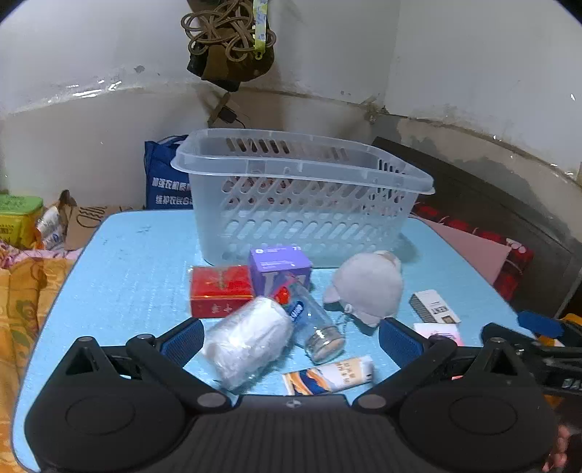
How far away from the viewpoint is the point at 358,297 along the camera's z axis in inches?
9.51

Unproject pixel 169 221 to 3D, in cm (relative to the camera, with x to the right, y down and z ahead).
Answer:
(-17.8, -5.5, 36.7)

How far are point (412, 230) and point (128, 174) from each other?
3.228ft

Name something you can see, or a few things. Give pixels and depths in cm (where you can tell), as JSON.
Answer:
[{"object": "clear bottle", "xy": [312, 323]}, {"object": "green tin", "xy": [18, 218]}, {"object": "blue bag", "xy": [163, 178], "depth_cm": 84.2}, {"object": "clear plastic basket", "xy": [291, 215]}, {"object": "red box", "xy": [220, 291], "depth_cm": 23.3}, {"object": "wrapped white roll", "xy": [247, 340], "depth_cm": 17.5}]

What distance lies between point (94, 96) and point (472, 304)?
3.903ft

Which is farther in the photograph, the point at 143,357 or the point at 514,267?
the point at 514,267

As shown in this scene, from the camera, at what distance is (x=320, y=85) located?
1.057 metres

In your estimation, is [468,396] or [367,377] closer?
[468,396]

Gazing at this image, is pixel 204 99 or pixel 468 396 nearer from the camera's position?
pixel 468 396

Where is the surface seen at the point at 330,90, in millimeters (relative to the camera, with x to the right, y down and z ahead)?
(184, -792, 1089)

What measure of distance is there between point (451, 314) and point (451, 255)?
0.623ft

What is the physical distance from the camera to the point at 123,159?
0.835 meters

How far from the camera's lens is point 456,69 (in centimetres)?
82.9

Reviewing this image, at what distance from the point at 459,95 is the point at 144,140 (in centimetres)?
132.1

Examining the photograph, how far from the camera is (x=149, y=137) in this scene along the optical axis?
84.6 cm

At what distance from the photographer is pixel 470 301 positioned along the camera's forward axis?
1.008ft

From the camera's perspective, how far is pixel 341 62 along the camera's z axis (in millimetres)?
1025

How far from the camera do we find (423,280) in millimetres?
331
